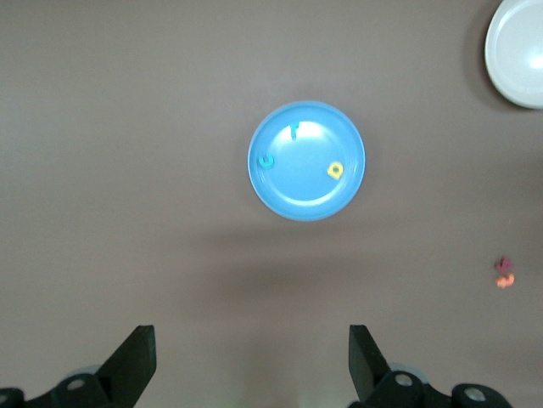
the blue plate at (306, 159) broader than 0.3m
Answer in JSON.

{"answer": false}

